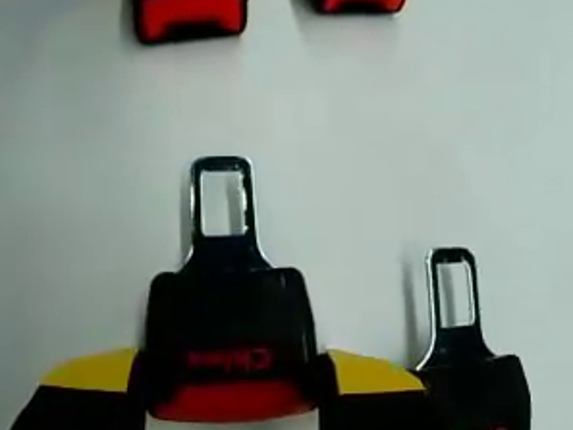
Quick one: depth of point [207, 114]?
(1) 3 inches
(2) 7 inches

(2) 7 inches

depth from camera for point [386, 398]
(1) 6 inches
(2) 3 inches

(2) 3 inches

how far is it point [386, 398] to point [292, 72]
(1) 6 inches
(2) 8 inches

(1) 6 inches

